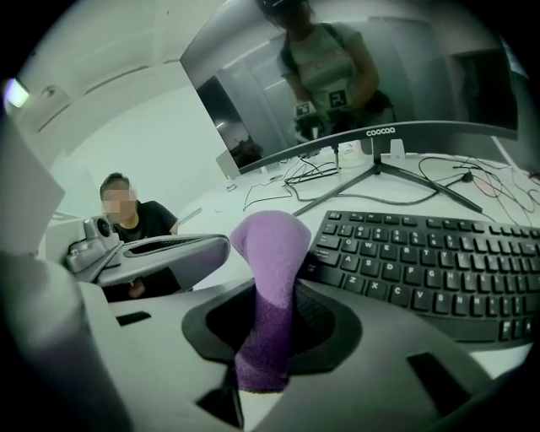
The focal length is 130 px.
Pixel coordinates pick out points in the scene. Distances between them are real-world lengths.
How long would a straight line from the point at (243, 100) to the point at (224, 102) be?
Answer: approximately 5 centimetres
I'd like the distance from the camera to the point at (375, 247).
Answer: approximately 10 centimetres
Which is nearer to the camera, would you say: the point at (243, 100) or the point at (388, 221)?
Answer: the point at (388, 221)
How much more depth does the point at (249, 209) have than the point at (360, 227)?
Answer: approximately 25 centimetres
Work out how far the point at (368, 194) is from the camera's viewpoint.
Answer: approximately 20 centimetres
